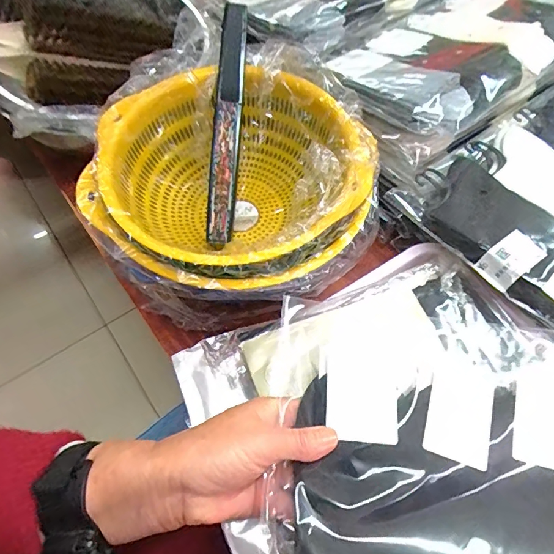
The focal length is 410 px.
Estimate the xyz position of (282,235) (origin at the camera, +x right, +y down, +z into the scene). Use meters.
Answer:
(0.005, -0.036, 0.357)

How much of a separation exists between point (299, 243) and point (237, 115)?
0.190m

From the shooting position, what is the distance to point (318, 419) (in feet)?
0.953

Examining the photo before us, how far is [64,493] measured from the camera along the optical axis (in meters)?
0.252

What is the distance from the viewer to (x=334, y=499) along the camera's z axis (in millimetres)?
268

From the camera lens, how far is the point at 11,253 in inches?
43.14

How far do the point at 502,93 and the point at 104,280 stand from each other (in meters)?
0.928

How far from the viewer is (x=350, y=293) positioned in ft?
1.270

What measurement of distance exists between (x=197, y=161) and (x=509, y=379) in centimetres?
40.6

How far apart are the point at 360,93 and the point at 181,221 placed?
244 mm

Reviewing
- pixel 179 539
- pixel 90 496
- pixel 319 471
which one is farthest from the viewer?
pixel 179 539

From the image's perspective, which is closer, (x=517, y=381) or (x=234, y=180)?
(x=517, y=381)

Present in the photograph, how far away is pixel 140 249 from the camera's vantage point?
0.352 m

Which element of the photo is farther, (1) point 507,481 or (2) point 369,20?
(2) point 369,20

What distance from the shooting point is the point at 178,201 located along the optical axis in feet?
1.606

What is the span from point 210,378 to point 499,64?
46.6 centimetres

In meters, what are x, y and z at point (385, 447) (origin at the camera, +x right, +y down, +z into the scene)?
(0.075, 0.117, 0.280)

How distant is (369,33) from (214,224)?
34.2cm

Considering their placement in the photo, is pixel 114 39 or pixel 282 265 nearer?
pixel 282 265

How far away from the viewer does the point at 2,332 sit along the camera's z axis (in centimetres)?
96.1

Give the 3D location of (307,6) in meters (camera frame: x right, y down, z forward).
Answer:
(0.038, -0.335, 0.502)

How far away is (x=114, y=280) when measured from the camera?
3.398 feet

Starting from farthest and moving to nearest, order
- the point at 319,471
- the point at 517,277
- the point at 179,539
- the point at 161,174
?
the point at 161,174 → the point at 179,539 → the point at 517,277 → the point at 319,471
